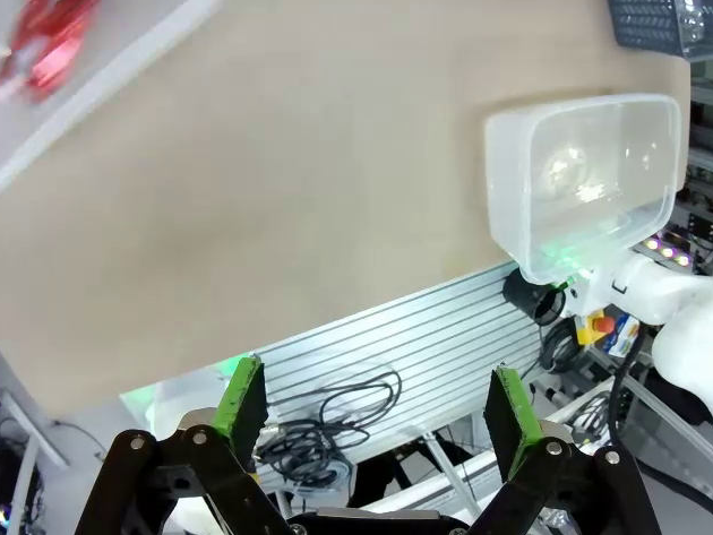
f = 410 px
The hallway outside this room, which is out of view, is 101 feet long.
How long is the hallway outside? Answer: 101 feet.
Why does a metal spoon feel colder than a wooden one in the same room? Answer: Metal conducts heat away from your hand faster than wood does.
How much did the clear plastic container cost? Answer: Can't tell from the photo.
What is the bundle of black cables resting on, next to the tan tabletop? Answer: A ridged, silvery metal surface.
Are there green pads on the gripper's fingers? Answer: Yes, on both fingers.
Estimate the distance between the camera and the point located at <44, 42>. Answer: 26.5 centimetres.
